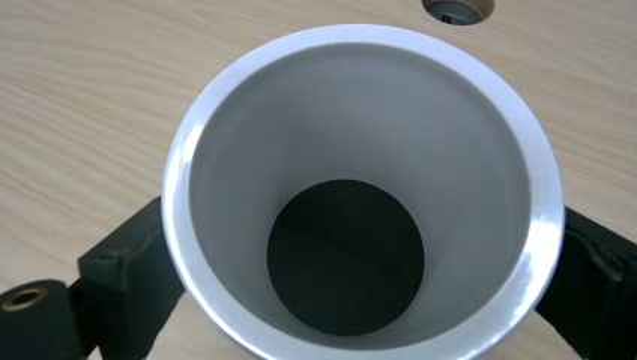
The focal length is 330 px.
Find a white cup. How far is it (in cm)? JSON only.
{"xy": [361, 102], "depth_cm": 9.2}
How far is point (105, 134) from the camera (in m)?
0.197
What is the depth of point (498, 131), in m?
0.071
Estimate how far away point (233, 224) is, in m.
0.090
